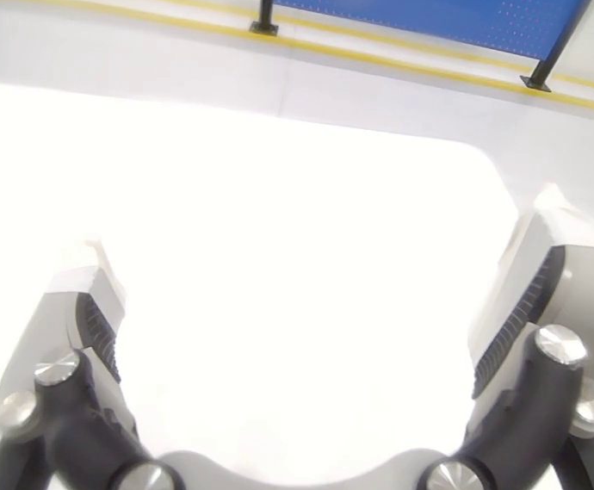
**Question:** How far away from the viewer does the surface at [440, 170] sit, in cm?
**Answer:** 37.8 cm

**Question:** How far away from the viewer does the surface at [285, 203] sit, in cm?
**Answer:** 31.9 cm

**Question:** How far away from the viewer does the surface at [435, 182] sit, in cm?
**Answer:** 36.3 cm

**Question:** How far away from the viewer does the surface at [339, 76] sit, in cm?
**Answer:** 189.0 cm

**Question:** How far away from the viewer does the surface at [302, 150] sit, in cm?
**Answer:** 36.7 cm

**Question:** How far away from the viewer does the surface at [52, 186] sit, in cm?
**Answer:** 29.9 cm

